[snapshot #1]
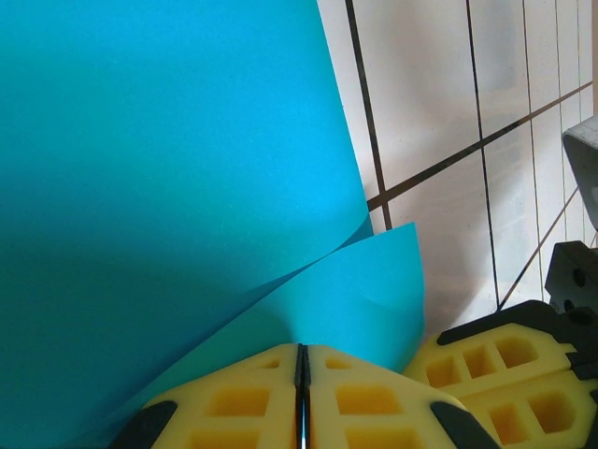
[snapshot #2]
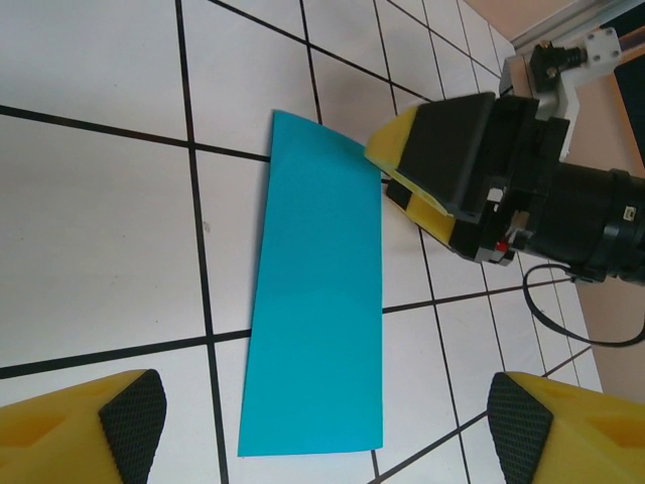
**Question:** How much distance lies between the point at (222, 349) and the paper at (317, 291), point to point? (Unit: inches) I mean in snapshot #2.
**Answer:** 2.8

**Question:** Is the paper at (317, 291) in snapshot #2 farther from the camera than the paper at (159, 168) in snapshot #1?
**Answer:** yes

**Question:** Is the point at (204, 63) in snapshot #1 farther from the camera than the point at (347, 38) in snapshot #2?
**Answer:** no

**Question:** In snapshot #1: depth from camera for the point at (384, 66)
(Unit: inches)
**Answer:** 5.1

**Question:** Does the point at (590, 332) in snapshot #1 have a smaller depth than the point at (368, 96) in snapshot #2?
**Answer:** yes

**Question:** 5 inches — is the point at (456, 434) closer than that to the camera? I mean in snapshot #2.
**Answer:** no

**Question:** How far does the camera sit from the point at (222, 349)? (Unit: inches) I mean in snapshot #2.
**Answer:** 7.6

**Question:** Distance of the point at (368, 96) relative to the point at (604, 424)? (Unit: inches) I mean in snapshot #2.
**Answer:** 12.0

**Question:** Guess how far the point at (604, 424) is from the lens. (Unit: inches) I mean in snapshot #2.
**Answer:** 2.7

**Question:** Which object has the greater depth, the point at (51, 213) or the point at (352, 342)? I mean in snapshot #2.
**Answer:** point at (352, 342)

